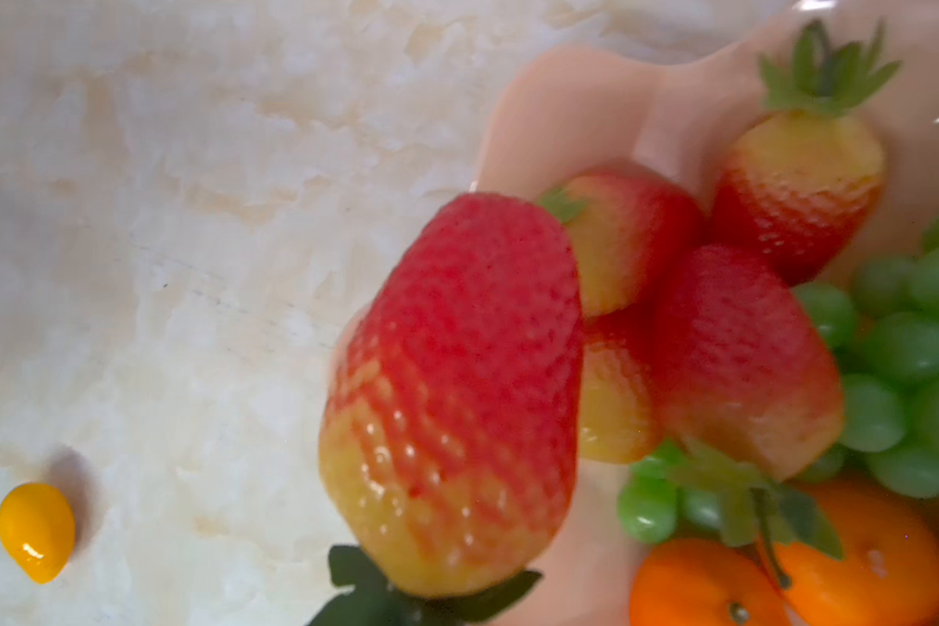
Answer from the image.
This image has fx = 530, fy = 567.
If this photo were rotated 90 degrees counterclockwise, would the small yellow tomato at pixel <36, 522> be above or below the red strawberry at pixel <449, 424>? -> below
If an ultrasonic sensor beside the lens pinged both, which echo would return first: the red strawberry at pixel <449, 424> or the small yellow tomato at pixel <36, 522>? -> the red strawberry
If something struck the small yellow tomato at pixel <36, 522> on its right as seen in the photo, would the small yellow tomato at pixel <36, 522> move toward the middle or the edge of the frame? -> the edge
